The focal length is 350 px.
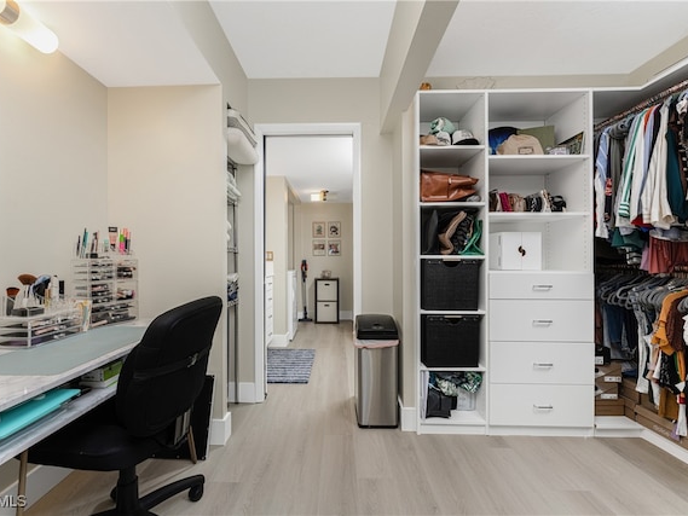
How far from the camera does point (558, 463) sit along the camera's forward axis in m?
2.02

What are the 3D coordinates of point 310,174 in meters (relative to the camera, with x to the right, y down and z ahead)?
(-0.48, -1.17, 4.91)

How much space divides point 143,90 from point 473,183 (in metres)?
2.13

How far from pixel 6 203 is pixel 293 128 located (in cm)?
181

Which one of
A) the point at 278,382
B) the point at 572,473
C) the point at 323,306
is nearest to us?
the point at 572,473

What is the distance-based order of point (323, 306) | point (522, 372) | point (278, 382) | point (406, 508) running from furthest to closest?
point (323, 306)
point (278, 382)
point (522, 372)
point (406, 508)

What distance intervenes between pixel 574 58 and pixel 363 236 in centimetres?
187

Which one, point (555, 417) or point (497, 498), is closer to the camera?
point (497, 498)

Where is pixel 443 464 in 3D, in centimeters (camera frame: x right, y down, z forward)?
(55, 115, 197)

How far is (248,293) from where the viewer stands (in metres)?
2.75

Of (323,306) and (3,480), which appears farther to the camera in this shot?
(323,306)

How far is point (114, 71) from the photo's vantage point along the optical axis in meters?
1.89

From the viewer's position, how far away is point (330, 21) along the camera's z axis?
2034mm

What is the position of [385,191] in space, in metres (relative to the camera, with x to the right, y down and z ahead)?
(0.31, -0.51, 2.70)

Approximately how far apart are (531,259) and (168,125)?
2.44 metres

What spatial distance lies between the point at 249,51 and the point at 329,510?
8.83ft

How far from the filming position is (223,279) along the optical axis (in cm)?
207

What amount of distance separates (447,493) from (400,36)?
7.48 ft

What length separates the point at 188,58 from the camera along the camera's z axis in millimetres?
1787

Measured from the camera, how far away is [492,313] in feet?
7.52

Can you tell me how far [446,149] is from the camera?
231 cm

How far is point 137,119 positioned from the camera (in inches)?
81.5
